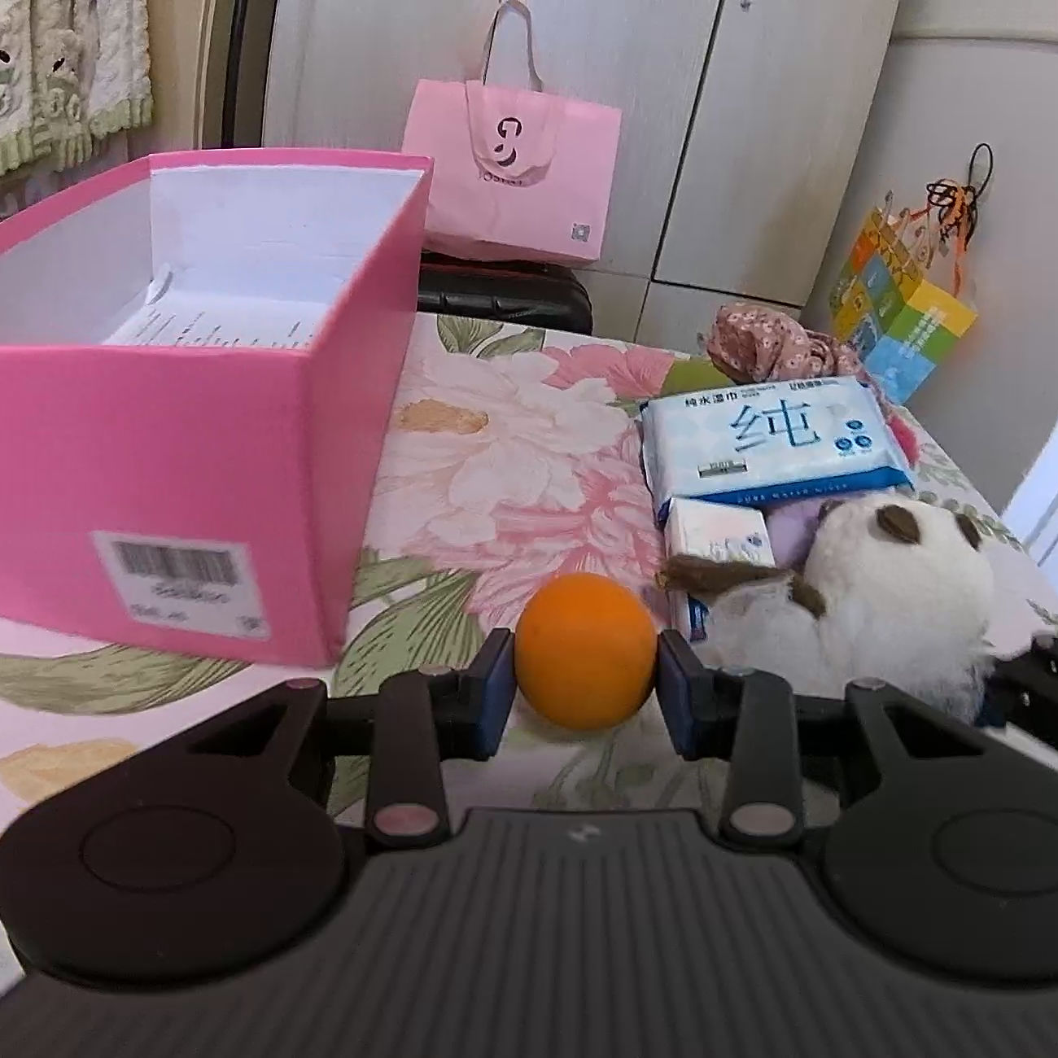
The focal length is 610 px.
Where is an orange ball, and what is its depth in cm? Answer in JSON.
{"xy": [583, 649], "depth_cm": 12.9}
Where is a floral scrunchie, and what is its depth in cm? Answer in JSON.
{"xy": [769, 347], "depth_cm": 31.1}
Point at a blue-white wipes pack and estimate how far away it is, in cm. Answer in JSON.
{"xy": [773, 448], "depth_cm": 26.4}
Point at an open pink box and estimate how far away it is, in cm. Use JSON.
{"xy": [167, 424], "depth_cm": 10.6}
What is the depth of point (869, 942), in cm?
4.1
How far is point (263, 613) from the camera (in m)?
0.149
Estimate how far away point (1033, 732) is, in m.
0.139
